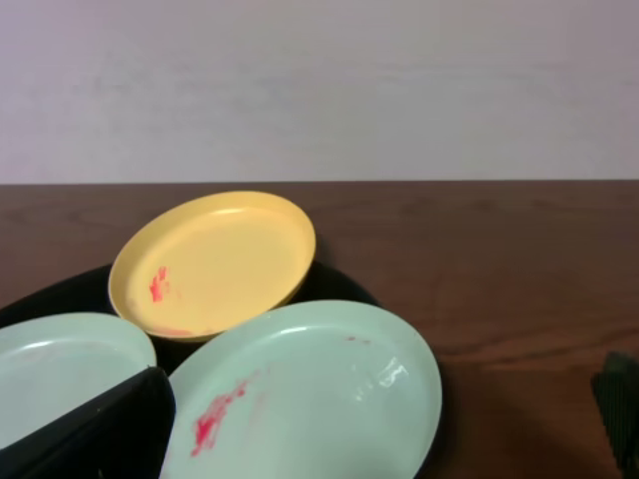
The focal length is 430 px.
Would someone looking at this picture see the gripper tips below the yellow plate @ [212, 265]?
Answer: yes
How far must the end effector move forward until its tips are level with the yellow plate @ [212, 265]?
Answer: 28.5cm
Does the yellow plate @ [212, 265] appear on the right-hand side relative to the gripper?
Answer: no
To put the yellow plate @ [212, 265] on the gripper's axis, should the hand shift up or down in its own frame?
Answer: down
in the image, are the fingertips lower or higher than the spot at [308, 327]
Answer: lower
